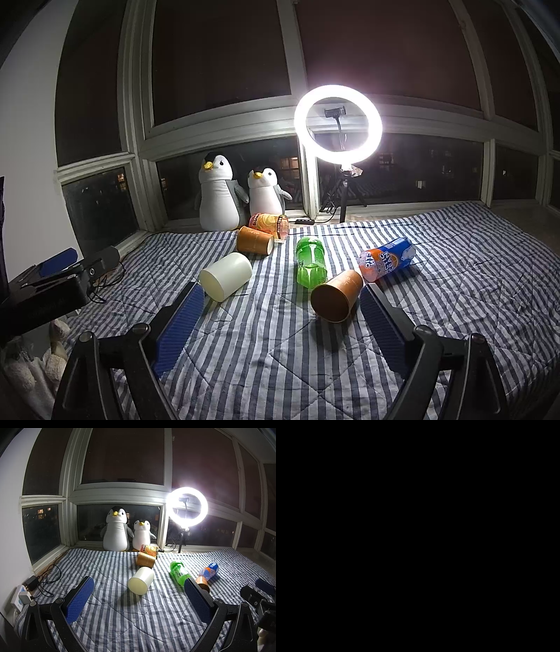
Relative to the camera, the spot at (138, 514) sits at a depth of 31 inches.
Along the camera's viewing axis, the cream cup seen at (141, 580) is 13 inches out.
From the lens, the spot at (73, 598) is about 3 inches away.
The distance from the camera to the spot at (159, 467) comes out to 25 inches.
